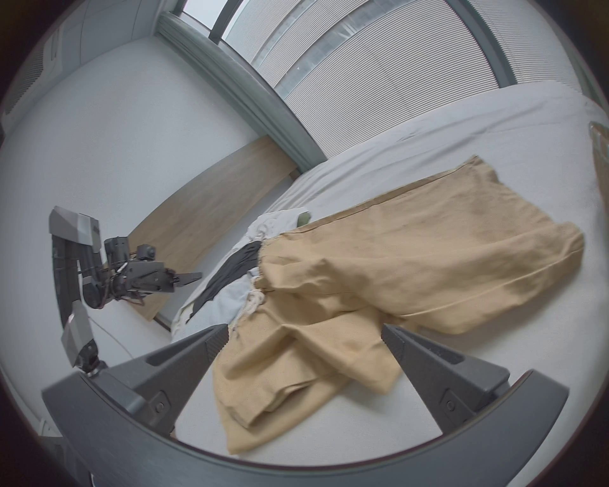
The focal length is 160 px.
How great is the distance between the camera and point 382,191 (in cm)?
30.2

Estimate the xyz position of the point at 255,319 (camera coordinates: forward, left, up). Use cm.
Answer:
(26.6, 8.5, -13.1)

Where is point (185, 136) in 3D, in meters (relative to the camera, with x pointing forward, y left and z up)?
(0.846, 0.811, 0.743)

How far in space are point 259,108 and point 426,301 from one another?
1480 mm

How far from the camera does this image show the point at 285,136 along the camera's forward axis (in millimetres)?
1137

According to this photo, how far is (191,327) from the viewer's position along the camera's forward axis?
0.363 metres

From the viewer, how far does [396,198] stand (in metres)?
0.253

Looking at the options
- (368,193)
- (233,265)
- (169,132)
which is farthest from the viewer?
(169,132)

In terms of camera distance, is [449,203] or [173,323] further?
[173,323]

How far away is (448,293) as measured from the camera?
0.080m

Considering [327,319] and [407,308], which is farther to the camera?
[327,319]

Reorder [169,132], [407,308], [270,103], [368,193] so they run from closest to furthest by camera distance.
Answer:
1. [407,308]
2. [368,193]
3. [169,132]
4. [270,103]

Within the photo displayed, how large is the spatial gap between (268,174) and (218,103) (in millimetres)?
803

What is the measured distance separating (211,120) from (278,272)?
1411mm

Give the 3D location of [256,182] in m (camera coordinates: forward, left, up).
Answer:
(1.098, 0.333, 0.443)

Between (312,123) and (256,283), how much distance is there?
1305 millimetres

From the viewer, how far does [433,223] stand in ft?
0.538

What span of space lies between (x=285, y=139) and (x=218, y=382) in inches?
56.34

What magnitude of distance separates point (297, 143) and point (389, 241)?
124.9 cm

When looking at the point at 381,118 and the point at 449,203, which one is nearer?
the point at 449,203

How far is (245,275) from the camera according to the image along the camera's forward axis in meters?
0.412

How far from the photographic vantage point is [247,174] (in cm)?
106.7

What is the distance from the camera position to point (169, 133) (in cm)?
77.5
